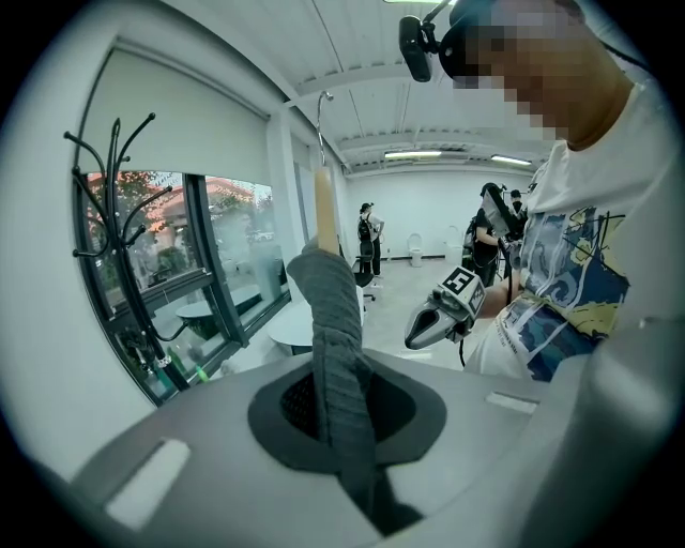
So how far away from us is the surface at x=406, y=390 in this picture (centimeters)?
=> Looks like 5.7cm.
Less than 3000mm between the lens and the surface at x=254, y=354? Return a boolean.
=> true
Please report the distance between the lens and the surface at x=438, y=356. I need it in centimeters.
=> Estimated at 132.0cm.
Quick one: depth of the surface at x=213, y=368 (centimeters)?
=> Somewhere near 86.8cm.
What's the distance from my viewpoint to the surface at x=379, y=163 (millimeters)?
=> Its depth is about 3527mm.
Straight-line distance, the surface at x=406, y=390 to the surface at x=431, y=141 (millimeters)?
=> roughly 3720mm
